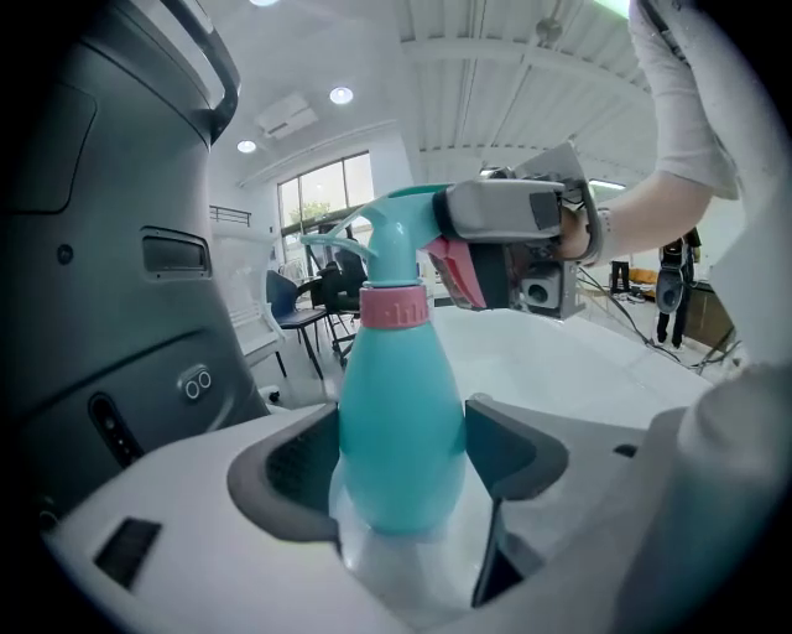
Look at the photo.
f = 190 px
Question: How wide is the pink collar from the gripper's point of view? Tell me briefly.
Answer: Around 2.0 cm across.

Question: Estimate the real-world distance between the bottle near column 396, row 385 and the pink collar near column 394, row 308. Answer in a sentence.
Answer: The distance is about 3.7 cm.

Question: Measure longest side of the pink collar. Answer in a sentence.
Answer: That's around 3.5 cm.

Question: Looking at this photo, what's the depth of the pink collar? Tell me briefly.
Answer: Close to 9.1 cm.

